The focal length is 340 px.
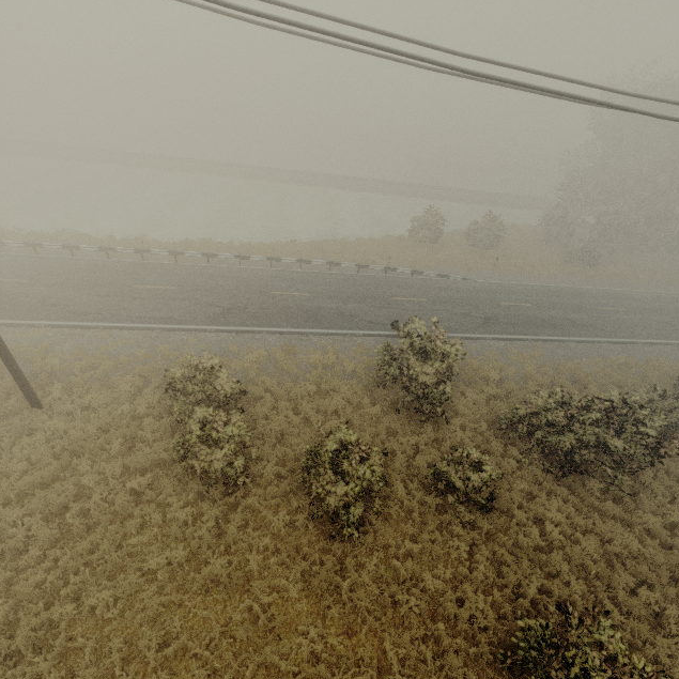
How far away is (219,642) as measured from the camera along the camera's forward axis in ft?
25.1

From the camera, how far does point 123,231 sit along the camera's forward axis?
89.0ft

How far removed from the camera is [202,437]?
378 inches

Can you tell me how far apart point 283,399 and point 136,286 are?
11679mm

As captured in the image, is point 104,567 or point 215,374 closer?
point 104,567

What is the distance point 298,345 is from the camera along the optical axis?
1666cm

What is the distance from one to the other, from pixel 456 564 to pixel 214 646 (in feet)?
21.0

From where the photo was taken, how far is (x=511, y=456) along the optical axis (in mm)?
12708

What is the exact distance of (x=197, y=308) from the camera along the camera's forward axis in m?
17.9

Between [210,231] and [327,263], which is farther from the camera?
[210,231]

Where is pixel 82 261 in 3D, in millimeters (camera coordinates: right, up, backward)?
(-15497, 4725, -20691)

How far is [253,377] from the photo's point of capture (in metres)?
14.5

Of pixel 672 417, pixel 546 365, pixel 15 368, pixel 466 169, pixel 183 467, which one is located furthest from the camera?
pixel 466 169

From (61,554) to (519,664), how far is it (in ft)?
36.8

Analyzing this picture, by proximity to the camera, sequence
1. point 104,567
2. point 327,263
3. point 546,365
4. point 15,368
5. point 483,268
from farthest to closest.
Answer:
point 483,268 > point 327,263 > point 546,365 > point 15,368 > point 104,567

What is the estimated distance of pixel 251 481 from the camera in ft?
33.7

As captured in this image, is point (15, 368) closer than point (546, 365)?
Yes

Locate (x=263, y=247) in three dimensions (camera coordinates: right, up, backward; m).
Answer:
(-5.75, 6.98, -25.93)

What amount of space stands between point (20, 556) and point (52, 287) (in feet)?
47.4

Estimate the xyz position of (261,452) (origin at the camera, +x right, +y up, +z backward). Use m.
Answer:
(-2.59, -3.75, -11.36)
